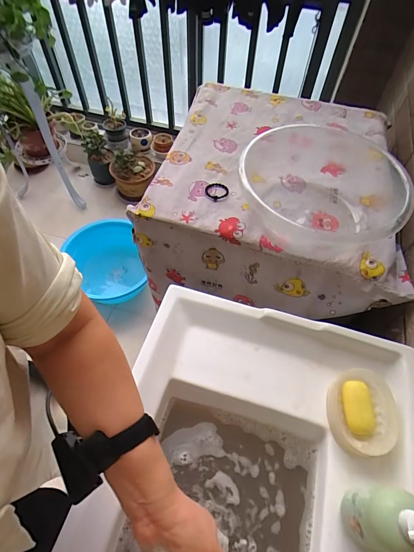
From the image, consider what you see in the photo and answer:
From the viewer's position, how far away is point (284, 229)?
548 millimetres

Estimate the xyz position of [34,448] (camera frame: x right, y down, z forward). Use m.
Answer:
(-0.208, 0.209, 0.379)

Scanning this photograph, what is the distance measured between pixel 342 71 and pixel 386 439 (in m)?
1.39

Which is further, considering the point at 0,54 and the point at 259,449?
the point at 0,54

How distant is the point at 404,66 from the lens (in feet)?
3.33

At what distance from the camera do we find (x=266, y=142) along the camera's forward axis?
0.77 metres

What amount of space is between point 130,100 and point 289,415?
74.18 inches

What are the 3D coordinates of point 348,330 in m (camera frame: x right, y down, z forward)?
(0.256, 0.099, 0.569)

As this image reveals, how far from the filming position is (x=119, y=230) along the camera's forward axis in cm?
142.8

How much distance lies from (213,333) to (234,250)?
0.17 m

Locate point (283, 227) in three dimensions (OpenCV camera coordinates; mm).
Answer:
(132, -84, 546)

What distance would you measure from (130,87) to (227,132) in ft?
4.01

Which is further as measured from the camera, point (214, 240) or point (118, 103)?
point (118, 103)

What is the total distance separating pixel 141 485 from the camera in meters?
0.32

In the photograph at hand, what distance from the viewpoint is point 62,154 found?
1607 mm

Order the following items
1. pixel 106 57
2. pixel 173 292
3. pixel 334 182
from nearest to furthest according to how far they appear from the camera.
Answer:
1. pixel 173 292
2. pixel 334 182
3. pixel 106 57

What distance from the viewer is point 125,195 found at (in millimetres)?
1711

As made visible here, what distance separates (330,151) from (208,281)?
17.50 inches

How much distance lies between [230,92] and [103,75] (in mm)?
1064

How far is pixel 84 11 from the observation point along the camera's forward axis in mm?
1435

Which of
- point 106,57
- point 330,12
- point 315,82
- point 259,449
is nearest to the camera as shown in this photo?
point 259,449

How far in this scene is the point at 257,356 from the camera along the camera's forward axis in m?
0.58

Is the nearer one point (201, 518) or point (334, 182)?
point (201, 518)
